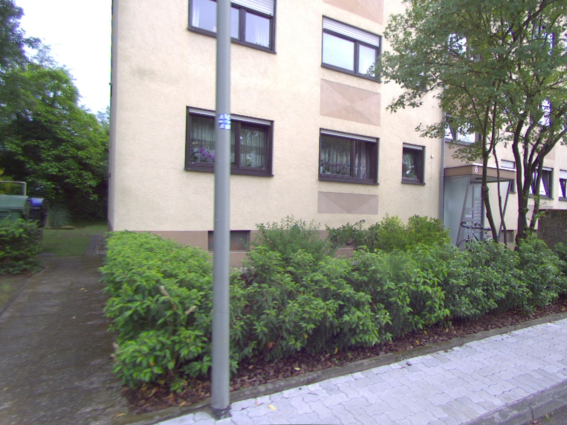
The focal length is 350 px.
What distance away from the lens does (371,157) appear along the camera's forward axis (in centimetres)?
959

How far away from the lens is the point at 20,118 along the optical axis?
23695 millimetres

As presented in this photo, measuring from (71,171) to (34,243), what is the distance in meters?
18.2

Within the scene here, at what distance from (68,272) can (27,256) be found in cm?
117

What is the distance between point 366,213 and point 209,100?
25.0 feet

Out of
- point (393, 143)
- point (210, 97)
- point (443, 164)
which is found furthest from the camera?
point (443, 164)

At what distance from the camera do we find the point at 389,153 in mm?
9797

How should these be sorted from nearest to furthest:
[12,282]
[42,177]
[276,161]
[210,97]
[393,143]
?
1. [210,97]
2. [12,282]
3. [276,161]
4. [393,143]
5. [42,177]

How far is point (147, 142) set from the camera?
6902mm

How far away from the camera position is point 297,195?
843 cm

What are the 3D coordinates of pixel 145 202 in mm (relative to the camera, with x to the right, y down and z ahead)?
(-2652, -191, 6914)

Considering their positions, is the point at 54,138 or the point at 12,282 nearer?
the point at 12,282

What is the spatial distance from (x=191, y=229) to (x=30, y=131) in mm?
22267

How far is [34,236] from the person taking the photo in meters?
7.23

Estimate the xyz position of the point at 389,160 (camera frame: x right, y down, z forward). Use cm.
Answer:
(304, -141, 979)

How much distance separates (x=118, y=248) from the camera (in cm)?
364

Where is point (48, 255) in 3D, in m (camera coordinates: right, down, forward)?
(-5.90, 1.03, 9.14)

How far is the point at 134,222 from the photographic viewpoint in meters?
6.81

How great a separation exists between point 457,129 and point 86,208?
24.2 m

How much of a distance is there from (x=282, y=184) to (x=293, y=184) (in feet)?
1.04

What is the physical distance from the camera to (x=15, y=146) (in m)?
22.7

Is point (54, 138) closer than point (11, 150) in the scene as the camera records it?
No

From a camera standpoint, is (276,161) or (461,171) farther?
(461,171)
